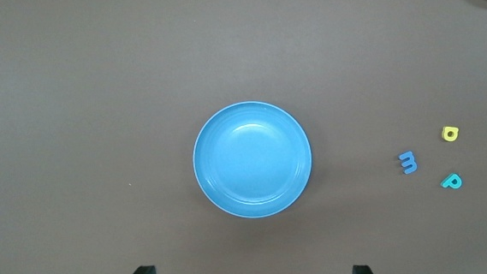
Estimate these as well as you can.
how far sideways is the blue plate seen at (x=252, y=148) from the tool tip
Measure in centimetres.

3.2cm to the left

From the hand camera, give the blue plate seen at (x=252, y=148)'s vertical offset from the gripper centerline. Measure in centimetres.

2.5cm up

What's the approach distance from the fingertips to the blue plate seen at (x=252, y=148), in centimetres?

40.9cm

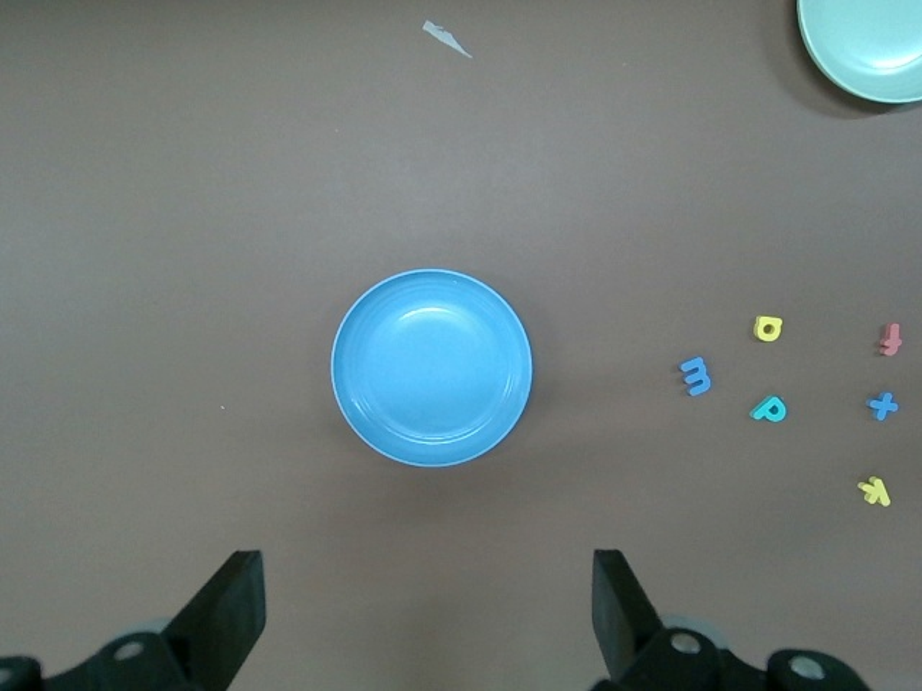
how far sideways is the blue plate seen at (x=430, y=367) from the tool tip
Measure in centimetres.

2.6cm to the left

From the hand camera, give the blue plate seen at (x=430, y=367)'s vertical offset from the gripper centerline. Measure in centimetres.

1.1cm up

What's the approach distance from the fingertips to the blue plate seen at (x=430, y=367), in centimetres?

40.4cm

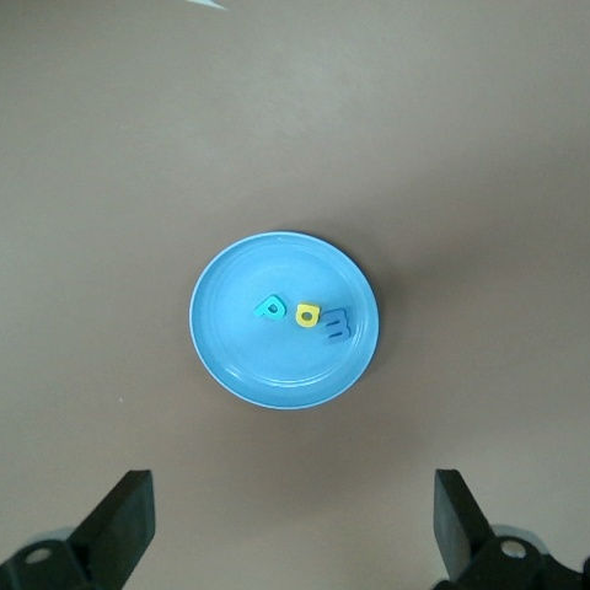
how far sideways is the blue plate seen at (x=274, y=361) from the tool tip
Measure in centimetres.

4.7cm to the left

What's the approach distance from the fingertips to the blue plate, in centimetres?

36.3cm

